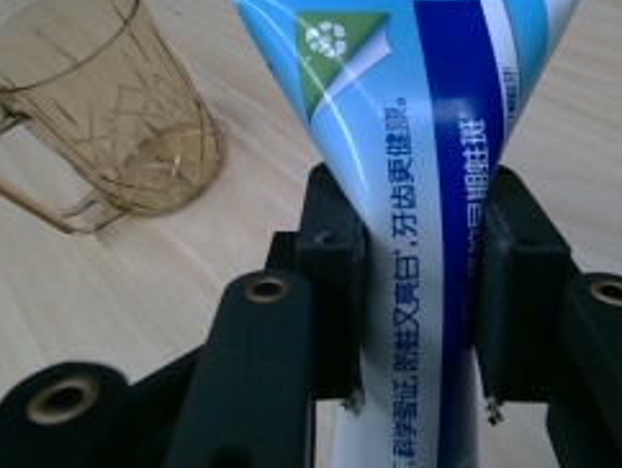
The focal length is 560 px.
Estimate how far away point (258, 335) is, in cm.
6.2
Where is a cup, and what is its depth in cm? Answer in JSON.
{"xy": [80, 70], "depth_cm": 22.3}
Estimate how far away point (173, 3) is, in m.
0.43
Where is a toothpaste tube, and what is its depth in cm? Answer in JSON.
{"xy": [404, 27], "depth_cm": 8.4}
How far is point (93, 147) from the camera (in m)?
0.25
